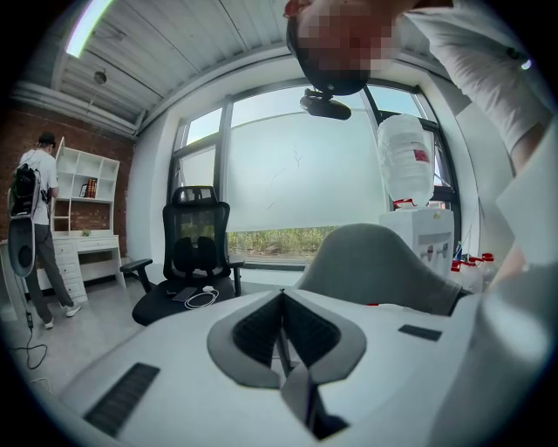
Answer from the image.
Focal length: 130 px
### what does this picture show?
a wide-angle view of an office-like room with two people, some chairs, a white desk with shelves and a large window, seen from over a white and grey device.

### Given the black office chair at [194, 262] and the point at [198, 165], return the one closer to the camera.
The black office chair at [194, 262].

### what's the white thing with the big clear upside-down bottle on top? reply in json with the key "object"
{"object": "water dispenser"}

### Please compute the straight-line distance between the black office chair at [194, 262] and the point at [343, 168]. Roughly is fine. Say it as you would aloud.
Five feet.

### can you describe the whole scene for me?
it's a fisheye view of a room with a big window, a black office chair, a grey chair back and a water dispenser with a large bottle on top. on the left, someone wearing a backpack stands by a white desk with shelves against a brick wall. another person with a blurred face leans in from the top right, and part of a white and grey device fills the foreground.

